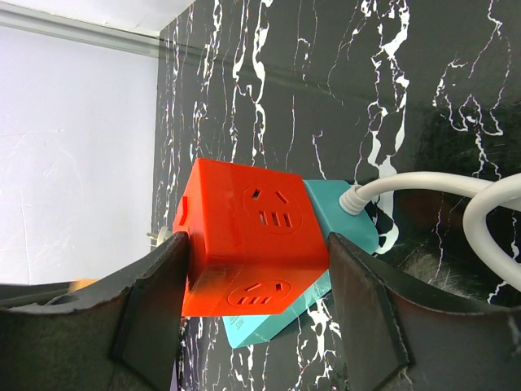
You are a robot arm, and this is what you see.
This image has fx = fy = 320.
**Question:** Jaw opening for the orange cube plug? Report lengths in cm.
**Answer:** 6.0 centimetres

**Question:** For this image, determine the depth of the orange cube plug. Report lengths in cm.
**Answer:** 13.1 centimetres

